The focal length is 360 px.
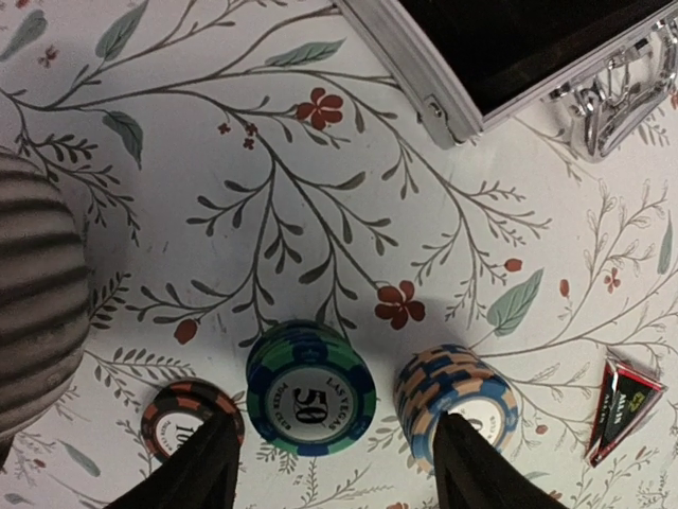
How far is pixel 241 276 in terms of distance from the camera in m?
0.124

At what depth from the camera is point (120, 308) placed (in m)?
0.121

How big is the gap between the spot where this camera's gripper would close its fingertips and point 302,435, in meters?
0.016

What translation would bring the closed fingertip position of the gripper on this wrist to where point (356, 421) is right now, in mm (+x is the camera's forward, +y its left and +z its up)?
(10, -6, -2)

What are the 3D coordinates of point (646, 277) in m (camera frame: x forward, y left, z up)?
(0.140, -0.163, -0.015)

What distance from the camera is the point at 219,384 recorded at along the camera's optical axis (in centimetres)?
12.7

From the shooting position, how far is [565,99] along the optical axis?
10.4cm

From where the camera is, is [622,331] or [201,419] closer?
[201,419]

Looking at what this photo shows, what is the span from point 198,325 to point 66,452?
0.360 feet

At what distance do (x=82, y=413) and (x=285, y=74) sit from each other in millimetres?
166

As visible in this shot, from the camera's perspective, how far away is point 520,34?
0.333 feet

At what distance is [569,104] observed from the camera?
0.104m

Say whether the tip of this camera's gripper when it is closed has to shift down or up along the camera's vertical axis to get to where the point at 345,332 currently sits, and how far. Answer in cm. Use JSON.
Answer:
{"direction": "up", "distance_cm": 2.2}

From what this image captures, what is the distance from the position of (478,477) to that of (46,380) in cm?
11.7

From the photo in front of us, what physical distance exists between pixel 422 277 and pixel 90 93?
0.488ft

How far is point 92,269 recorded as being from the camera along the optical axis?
11.9cm

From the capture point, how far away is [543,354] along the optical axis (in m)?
0.138

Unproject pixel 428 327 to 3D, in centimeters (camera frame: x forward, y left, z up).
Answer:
(13.1, -3.5, -2.9)

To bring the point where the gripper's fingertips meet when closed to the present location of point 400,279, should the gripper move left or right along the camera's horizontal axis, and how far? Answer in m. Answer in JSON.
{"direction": "right", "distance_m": 0.023}

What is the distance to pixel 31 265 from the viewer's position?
72 millimetres

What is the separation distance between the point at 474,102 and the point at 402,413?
105 millimetres

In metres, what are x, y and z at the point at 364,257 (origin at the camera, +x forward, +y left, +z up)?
(0.127, -0.010, -0.003)

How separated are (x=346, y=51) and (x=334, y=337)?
0.101 m
